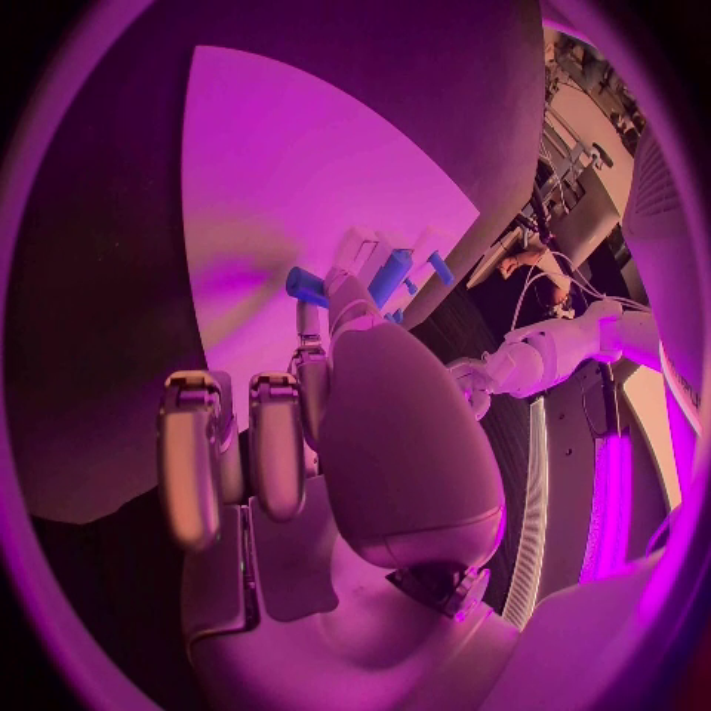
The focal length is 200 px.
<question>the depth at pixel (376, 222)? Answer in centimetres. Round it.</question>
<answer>15 cm.</answer>
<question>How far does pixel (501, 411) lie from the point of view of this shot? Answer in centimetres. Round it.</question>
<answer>171 cm.</answer>
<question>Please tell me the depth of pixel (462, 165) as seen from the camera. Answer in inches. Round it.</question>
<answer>6 in.</answer>
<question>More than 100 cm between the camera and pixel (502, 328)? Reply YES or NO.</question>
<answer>YES.</answer>
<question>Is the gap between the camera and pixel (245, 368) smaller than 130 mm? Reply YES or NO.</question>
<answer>NO.</answer>
